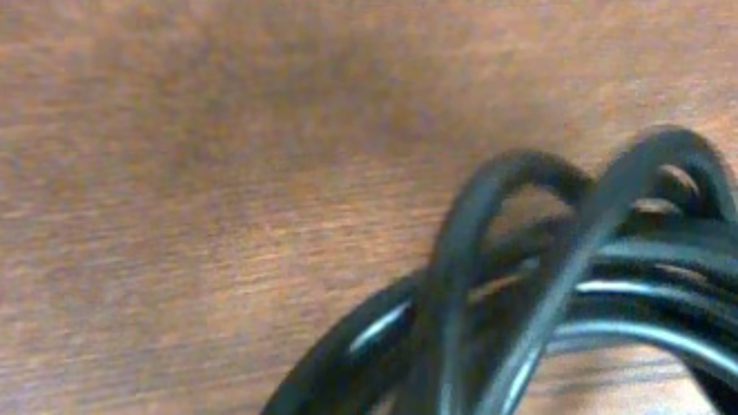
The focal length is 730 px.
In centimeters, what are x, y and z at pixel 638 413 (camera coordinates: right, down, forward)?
(6.4, 4.8, 16.3)

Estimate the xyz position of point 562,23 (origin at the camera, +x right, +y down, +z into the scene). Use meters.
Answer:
(0.046, -0.043, 0.173)

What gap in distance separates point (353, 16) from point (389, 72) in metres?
0.015

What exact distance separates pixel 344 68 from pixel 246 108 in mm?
24

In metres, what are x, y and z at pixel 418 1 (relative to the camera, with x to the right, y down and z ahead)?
(0.012, -0.048, 0.174)

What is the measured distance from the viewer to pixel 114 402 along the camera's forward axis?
164 mm

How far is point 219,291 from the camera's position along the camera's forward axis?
167 millimetres

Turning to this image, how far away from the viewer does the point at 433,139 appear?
0.558 feet

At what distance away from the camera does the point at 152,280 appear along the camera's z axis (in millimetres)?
167

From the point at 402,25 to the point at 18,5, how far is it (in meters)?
0.087

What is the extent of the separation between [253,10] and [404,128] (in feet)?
0.145

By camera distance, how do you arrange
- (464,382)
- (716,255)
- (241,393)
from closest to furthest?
1. (464,382)
2. (716,255)
3. (241,393)

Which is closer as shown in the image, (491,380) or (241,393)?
(491,380)

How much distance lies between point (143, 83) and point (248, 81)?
24mm

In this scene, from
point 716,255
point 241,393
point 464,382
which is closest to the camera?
point 464,382

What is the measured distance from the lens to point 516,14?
0.173 m

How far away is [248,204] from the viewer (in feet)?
0.554

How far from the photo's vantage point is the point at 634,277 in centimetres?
11.9

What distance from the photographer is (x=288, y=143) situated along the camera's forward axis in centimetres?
17.0

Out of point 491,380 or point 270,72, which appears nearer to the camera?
point 491,380

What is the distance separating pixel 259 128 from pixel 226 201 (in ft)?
0.061

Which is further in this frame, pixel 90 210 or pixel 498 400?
pixel 90 210

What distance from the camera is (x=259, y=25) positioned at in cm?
17.3
